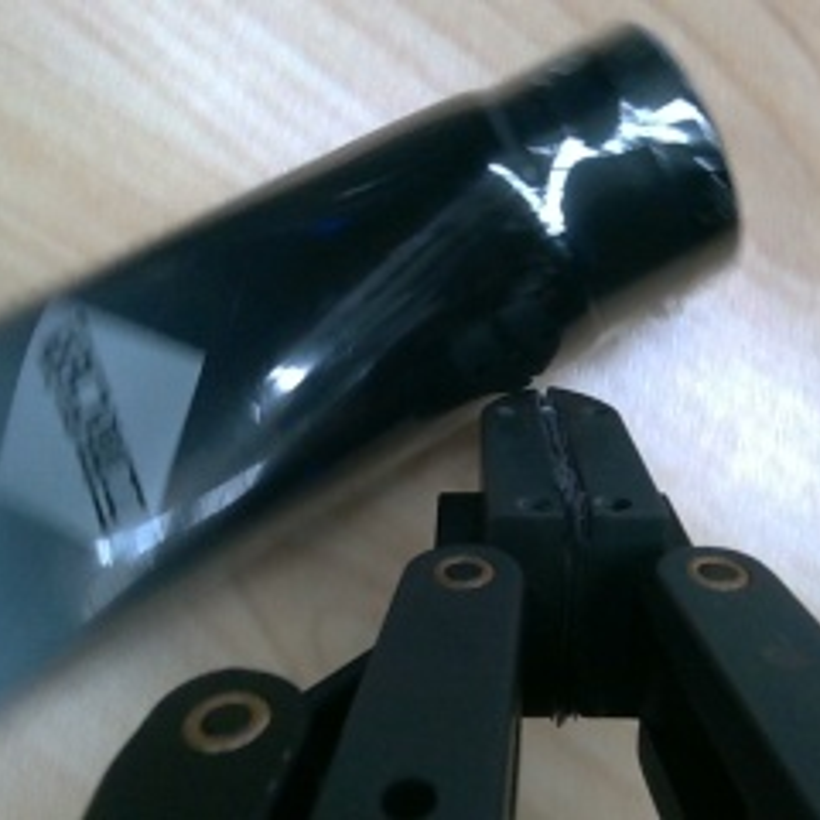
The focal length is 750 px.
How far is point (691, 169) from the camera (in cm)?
10.5
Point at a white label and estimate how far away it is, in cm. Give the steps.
Pixel: (107, 377)
Edge pixels: (65, 531), (124, 321)
Size in the image = √((124 − 65)² + (531 − 321)²) = 218 px
True size ≈ 2.9 cm
Distance = focal length × true size / size in the image = 750 × 2.9 / 218 = 10.0 cm
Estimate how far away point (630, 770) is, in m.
0.124
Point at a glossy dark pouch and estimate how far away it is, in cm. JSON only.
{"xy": [25, 466], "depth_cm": 9.5}
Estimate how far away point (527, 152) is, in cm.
10.1
